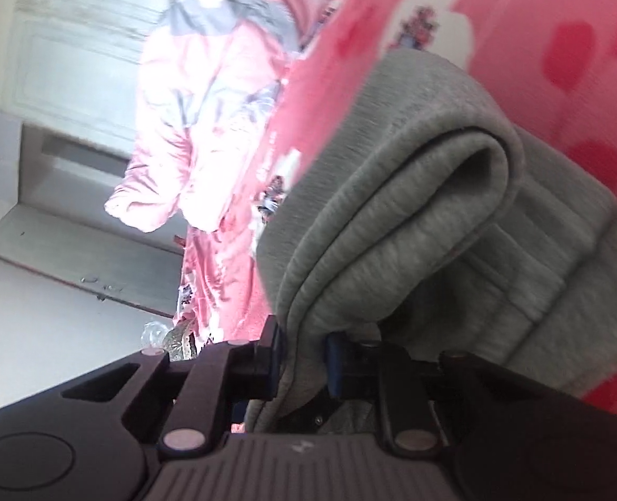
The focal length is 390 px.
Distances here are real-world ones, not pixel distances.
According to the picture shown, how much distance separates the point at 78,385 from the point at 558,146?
0.715 ft

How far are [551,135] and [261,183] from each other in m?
0.747

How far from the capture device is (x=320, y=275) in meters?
0.106

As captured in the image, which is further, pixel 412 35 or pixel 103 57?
pixel 103 57

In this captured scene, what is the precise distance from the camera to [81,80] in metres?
2.090

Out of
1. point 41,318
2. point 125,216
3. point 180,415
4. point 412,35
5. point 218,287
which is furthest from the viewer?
point 41,318

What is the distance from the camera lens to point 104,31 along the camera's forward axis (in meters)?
1.907

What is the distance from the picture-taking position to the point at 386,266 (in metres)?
0.101

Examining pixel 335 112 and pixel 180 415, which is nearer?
pixel 180 415

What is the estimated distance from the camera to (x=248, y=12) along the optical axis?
0.779 metres

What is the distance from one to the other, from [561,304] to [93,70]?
269.6 cm

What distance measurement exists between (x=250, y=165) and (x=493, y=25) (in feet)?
2.834

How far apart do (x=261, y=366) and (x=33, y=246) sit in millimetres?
2917

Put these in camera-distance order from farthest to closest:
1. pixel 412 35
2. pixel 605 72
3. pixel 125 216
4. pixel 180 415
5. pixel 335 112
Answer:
pixel 125 216, pixel 335 112, pixel 412 35, pixel 605 72, pixel 180 415

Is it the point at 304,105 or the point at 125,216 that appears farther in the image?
the point at 125,216

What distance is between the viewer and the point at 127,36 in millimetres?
1963

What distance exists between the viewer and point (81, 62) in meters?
2.010

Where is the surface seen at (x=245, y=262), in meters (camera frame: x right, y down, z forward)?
(-0.127, 0.025, 0.789)

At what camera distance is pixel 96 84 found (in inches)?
83.97

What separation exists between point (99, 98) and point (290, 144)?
7.115 ft

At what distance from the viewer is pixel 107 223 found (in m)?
2.942

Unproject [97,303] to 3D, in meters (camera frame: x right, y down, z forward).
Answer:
(-1.351, 0.349, 2.270)

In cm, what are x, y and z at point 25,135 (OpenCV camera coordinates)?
(-222.5, -88.7, 242.3)
